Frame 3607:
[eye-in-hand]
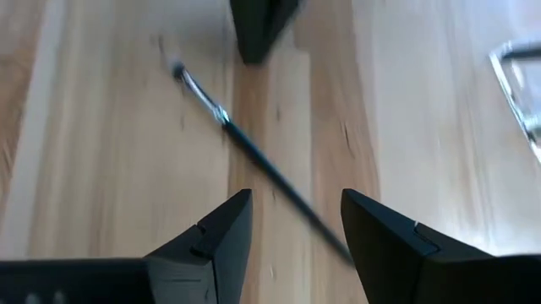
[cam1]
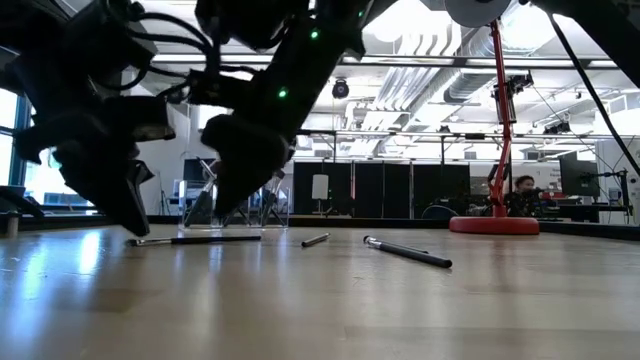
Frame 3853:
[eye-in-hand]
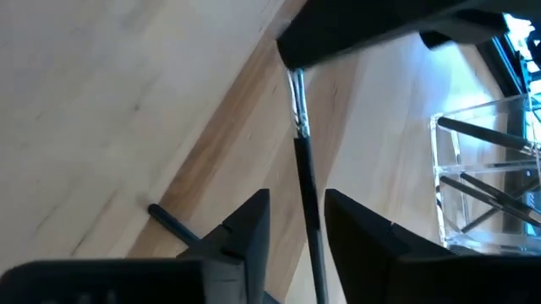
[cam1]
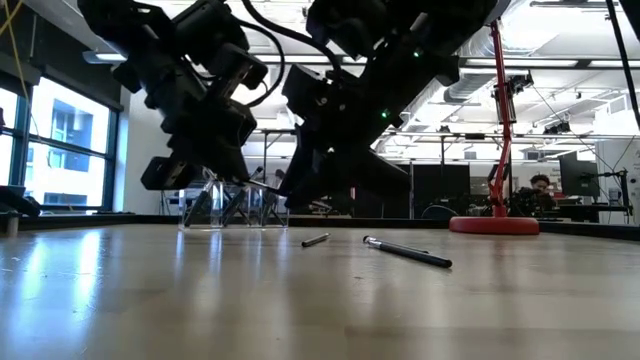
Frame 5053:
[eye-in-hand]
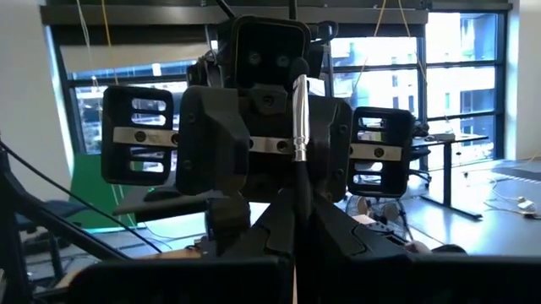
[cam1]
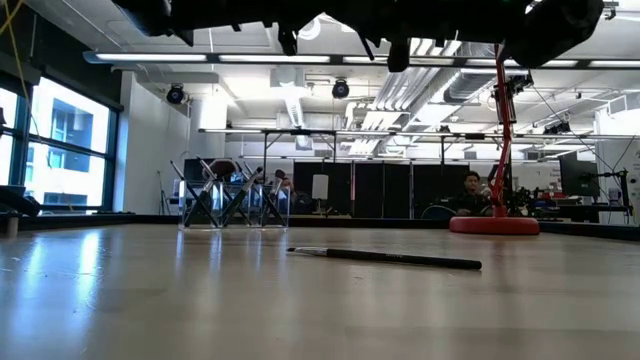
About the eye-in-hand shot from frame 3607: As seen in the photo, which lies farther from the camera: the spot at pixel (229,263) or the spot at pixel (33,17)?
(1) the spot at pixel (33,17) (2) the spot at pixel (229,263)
(1) the spot at pixel (33,17)
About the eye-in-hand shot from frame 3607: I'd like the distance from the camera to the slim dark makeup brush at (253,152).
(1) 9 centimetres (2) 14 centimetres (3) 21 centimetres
(2) 14 centimetres
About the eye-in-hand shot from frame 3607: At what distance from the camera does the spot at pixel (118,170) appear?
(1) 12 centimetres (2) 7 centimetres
(1) 12 centimetres
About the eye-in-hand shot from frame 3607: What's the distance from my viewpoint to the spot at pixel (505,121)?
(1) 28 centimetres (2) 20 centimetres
(2) 20 centimetres
